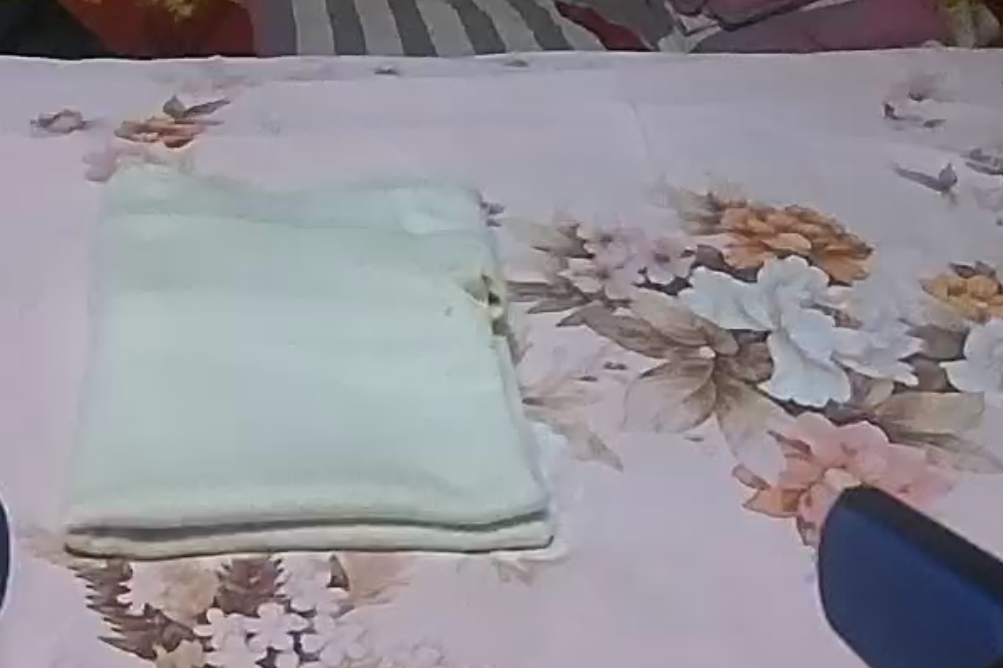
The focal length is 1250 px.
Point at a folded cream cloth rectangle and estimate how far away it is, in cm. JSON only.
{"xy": [304, 370], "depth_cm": 50.0}
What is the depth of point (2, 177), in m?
0.713
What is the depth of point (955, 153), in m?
0.823
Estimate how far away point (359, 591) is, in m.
0.423
